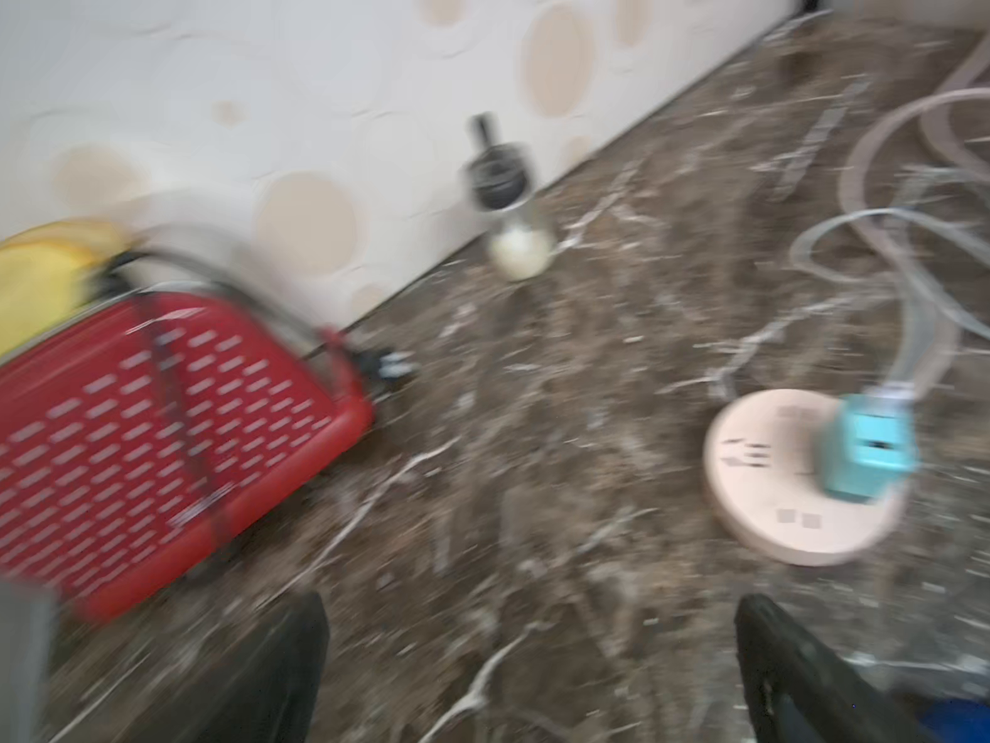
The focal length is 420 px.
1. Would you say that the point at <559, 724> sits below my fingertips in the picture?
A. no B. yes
B
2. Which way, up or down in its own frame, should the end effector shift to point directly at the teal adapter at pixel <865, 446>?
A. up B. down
B
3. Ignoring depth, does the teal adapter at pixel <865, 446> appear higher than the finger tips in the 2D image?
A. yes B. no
A
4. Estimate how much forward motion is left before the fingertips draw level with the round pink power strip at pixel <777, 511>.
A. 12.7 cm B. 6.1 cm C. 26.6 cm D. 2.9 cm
A
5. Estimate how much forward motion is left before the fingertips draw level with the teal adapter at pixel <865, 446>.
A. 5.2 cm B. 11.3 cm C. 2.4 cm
B
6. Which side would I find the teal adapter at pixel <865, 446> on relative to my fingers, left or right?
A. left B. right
B
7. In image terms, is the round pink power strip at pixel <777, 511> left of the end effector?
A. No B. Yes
A
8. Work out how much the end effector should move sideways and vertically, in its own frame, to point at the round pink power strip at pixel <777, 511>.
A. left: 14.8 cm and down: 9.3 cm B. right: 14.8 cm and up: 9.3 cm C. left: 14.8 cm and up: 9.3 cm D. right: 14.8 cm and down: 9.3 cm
D
